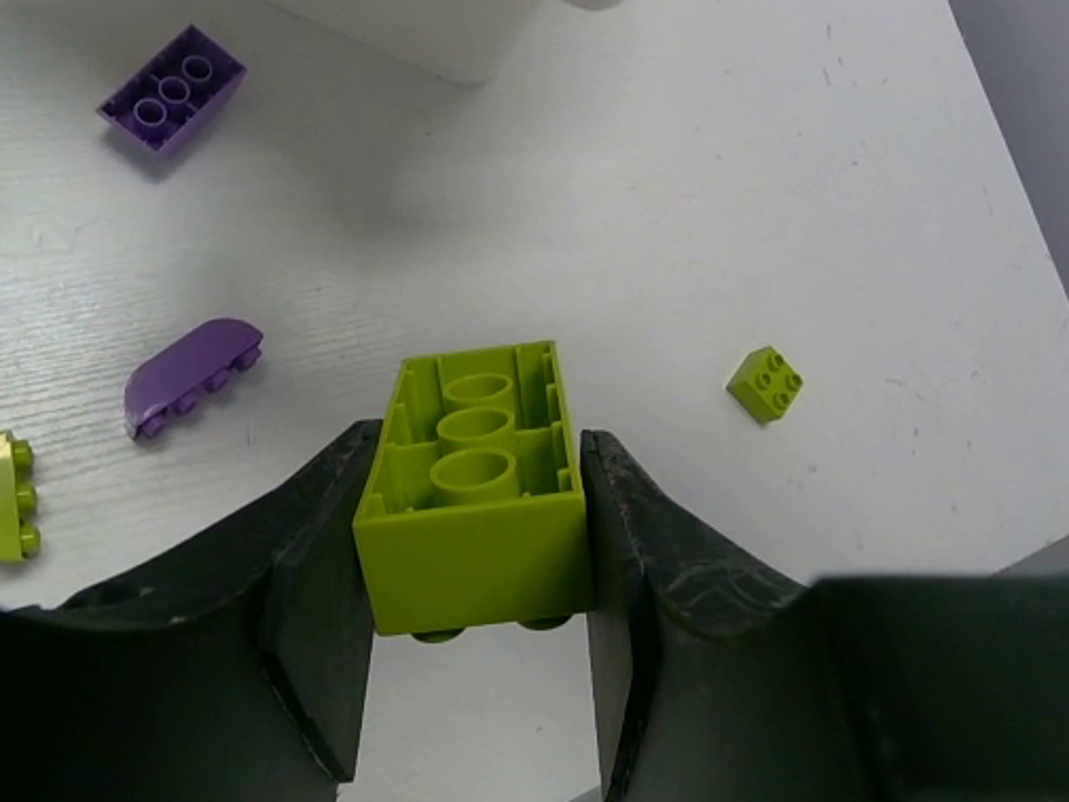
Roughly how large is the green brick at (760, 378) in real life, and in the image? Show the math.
True size ≈ 3.8 cm
Edge pixels: (743, 361), (789, 408)
Apparent size = √((789 - 743)² + (408 - 361)²) = 66 px
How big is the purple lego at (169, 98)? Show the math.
True size ≈ 6.0 cm
Edge pixels: (131, 134), (223, 49)
Apparent size = √((223 - 131)² + (134 - 49)²) = 125 px
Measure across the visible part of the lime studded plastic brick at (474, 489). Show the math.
True size ≈ 3.1 cm
Edge pixels: (361, 504), (577, 477)
Apparent size = √((577 - 361)² + (504 - 477)²) = 218 px
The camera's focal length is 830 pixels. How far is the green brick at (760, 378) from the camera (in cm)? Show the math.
Distance = focal length · true size / apparent size = 830 · 3.8 / 66 = 47.8 cm
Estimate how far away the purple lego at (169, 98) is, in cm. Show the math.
Distance = focal length · true size / apparent size = 830 · 6.0 / 125 = 39.8 cm
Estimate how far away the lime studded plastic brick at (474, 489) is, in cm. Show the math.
Distance = focal length · true size / apparent size = 830 · 3.1 / 218 = 11.8 cm
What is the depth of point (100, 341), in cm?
35.3
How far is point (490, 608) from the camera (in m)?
0.119
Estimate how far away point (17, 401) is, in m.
0.334
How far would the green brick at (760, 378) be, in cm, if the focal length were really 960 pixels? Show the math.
Distance = focal length · true size / apparent size = 960 · 3.8 / 66 = 55.3 cm
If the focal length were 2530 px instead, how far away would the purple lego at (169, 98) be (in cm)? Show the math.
Distance = focal length · true size / apparent size = 2530 · 6.0 / 125 = 121.4 cm
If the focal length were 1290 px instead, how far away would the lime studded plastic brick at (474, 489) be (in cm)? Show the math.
Distance = focal length · true size / apparent size = 1290 · 3.1 / 218 = 18.3 cm
